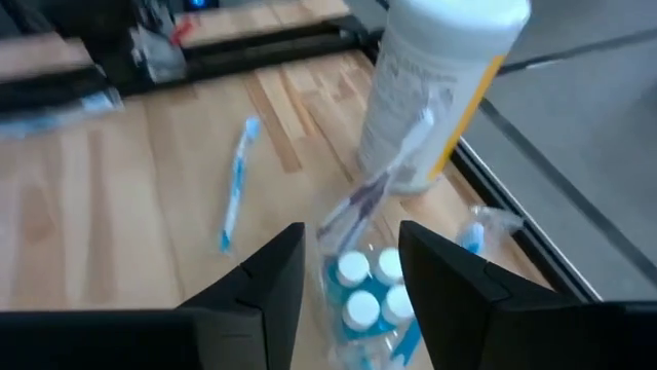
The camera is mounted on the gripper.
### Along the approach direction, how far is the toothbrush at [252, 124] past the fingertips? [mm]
About 343 mm.

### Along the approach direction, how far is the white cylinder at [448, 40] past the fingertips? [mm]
About 166 mm.

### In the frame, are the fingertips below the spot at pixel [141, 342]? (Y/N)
N.

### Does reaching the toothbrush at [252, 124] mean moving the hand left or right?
Left.

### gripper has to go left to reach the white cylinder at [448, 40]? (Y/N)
N.

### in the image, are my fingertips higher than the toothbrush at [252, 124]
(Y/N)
N.

